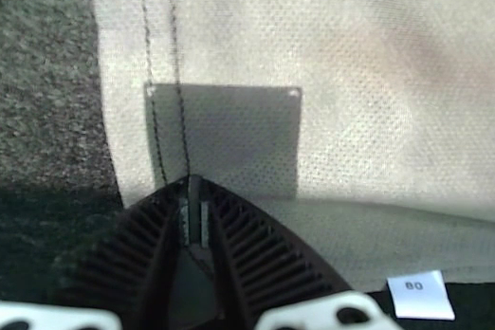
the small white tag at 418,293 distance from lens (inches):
6
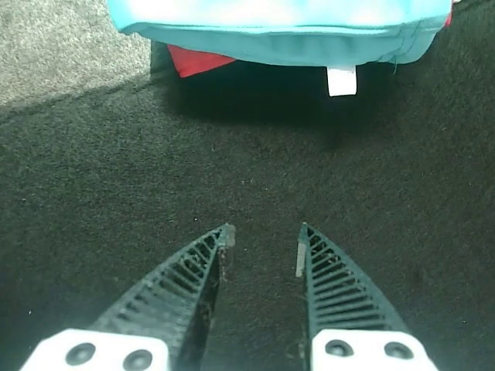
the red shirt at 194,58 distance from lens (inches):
7
